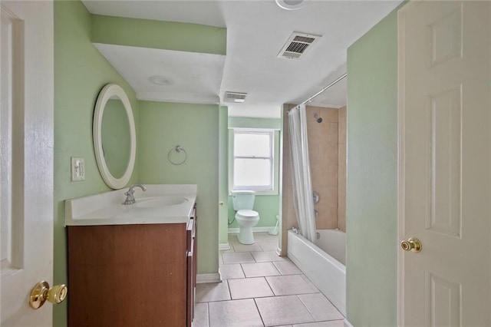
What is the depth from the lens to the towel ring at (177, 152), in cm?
240.8
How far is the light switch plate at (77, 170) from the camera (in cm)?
124.1
